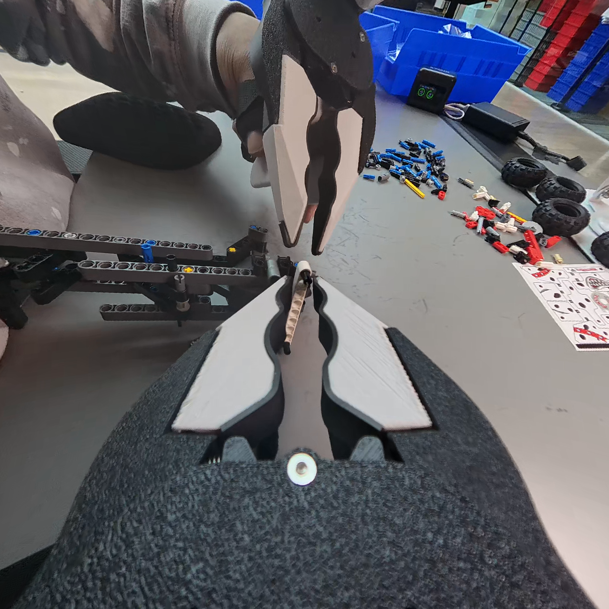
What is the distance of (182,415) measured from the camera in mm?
66

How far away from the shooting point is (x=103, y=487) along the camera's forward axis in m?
0.052

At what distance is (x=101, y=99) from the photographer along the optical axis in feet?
1.081

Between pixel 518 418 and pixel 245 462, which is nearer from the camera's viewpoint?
pixel 245 462

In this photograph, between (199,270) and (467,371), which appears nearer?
(199,270)

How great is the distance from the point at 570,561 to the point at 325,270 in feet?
0.787

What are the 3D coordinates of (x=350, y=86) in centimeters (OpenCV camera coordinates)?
(3.0, -14.4, 16.9)

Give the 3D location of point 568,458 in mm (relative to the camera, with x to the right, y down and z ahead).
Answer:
(180, 105, 174)

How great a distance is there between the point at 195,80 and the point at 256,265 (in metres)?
0.197

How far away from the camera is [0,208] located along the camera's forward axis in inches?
6.58

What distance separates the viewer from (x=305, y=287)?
5.70 inches

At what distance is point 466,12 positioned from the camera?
4206 mm

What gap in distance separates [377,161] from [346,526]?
0.417m

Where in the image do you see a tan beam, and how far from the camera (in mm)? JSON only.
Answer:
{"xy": [295, 310], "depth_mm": 146}

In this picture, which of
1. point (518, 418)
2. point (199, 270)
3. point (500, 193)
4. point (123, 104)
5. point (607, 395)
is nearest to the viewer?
point (199, 270)

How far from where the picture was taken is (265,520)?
1.76 inches

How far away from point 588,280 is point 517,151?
335mm

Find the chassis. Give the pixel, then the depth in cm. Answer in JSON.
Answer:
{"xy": [158, 273], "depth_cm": 14.8}

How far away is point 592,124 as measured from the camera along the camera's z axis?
121.81 inches
